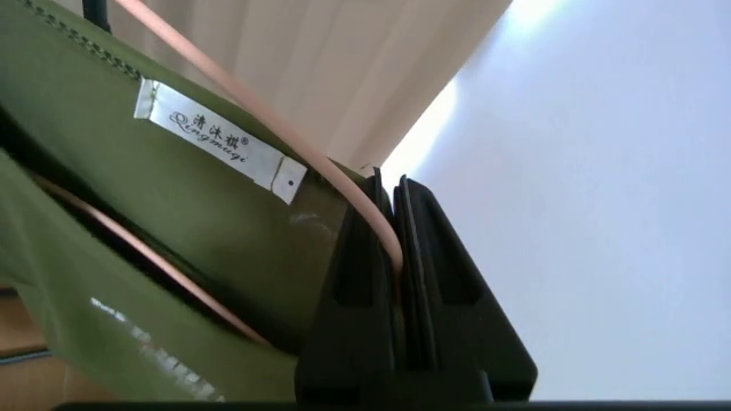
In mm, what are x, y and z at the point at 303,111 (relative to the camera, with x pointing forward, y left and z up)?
(927, 149, 235)

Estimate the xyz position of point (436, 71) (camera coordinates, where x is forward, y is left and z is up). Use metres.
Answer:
(0.826, -0.164, 0.299)

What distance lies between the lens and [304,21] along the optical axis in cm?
71.7

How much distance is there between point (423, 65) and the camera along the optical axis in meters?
0.82

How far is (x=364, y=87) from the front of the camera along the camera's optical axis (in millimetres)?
868

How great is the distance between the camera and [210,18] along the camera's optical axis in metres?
0.64

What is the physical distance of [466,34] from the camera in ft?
2.48

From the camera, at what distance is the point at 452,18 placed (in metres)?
0.74

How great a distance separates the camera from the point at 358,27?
0.75 meters

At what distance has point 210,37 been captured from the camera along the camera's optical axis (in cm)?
67.2

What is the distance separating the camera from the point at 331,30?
29.61 inches

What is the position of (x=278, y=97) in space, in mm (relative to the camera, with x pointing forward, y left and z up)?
(873, 200, 254)
